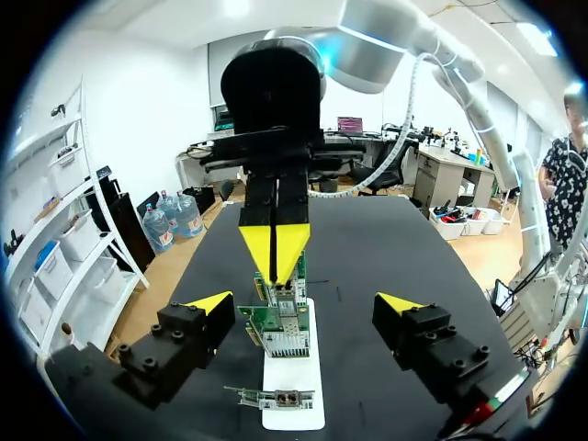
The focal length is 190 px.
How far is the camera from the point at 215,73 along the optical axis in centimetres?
223.6

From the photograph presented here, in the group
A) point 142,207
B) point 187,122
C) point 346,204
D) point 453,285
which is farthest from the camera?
point 187,122

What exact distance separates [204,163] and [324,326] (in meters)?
0.285

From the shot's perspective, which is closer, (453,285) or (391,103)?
(453,285)

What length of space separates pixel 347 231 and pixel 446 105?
3310 mm

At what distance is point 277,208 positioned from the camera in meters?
0.127

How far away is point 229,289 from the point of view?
1.151ft

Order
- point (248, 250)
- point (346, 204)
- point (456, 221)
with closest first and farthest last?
point (248, 250)
point (346, 204)
point (456, 221)

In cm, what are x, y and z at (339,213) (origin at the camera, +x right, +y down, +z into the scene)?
(11.1, -3.4, 58.4)

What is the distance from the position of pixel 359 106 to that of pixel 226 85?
301.8cm

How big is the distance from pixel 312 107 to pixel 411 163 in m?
2.899

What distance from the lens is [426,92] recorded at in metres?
2.029

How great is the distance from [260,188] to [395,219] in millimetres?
514

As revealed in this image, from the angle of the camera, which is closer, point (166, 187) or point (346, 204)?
point (346, 204)

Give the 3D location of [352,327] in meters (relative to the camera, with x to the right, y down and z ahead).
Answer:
(0.080, 0.167, 0.276)

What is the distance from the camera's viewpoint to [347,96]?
236.7cm

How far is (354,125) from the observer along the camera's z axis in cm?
232.2

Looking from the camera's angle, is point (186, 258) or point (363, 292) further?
point (186, 258)

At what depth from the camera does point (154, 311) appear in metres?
1.014

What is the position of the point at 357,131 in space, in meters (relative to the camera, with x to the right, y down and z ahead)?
(0.748, -1.270, 2.356)

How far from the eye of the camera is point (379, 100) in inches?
91.53

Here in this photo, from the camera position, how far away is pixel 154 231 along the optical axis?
1479 millimetres

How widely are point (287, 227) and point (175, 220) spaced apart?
2.078 metres
